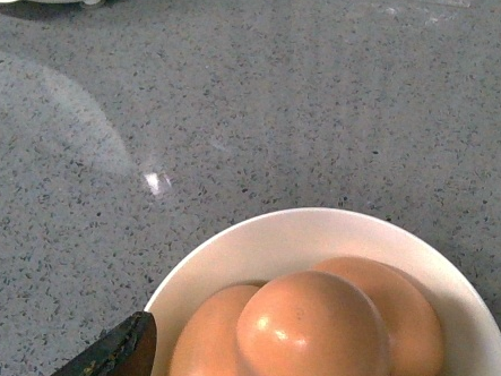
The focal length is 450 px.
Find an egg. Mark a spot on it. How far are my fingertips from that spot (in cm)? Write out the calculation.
Where the fingertips would meet: pixel (331, 327), depth ≈ 10.0 cm
Egg: pixel (313, 356), depth ≈ 10.3 cm
Forward = object depth - fingertip depth = 10.3 - 10.0 = 0.3 cm
Right of the fingertips ≈ -0.4 cm
Down from the fingertips ≈ 0.7 cm
Distance = √(forward² + right² + down²) = √(0.3² + (-0.4)² + 0.7²) = 0.9 cm
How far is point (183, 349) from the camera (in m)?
0.148
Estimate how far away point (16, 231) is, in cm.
22.6
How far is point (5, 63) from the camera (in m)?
0.300
